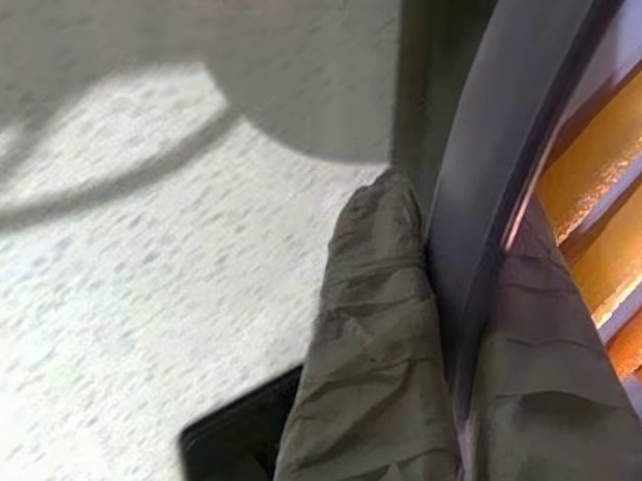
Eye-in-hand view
The spot at pixel (141, 23) is at a depth of 225 millimeters.
The spot at pixel (203, 34) is at a depth of 239 millimeters.
The spot at pixel (293, 166) is at a depth of 290 millimeters.
The spot at pixel (115, 160) is at a depth of 245 millimeters.
The spot at pixel (220, 469) is at a depth of 364 millimeters.
The spot at pixel (181, 374) is at a depth of 319 millimeters.
In the real scene, the spot at pixel (267, 432) and the spot at pixel (203, 34) are separated by 189 millimeters, point to point.
